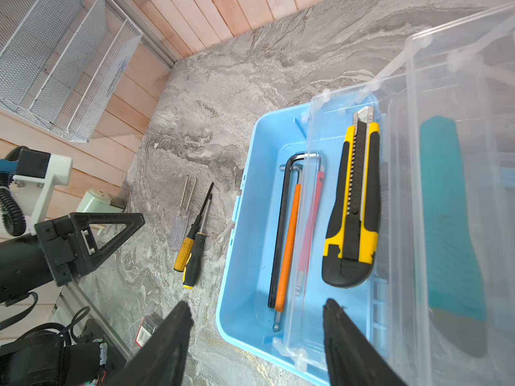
Q: Suppose a radar at the camera lens pinged once. Would the echo off the handle near (285, 268) arrive before the echo off the yellow-black utility knife near (352, 234)?
1: no
2: yes
A: 1
Q: Is `depth(the yellow-black utility knife near (352, 234)) - depth(the screwdriver near (187, 245))` positive or negative?
1: positive
2: negative
A: 2
Q: If the frame stays fixed, which way must the picture move to put the yellow-black utility knife near (352, 234) in the centre, right or left?
1: left
2: right
A: 1
Q: Camera's-eye view: which sideways move, right or left, would carry the gripper clear of the yellow-black utility knife near (352, 234)?
1: right
2: left
A: 2
Q: Would pushing the handle near (285, 268) to the left, as seen from the camera, move it toward the screwdriver near (187, 245)?
1: yes
2: no
A: 1
Q: If the screwdriver near (187, 245) is tapped gently on its right side as the camera sees it, so it shifts a bit, are the handle near (285, 268) and the screwdriver near (187, 245) closer together or further apart afterwards?
1: further apart
2: closer together
A: 1
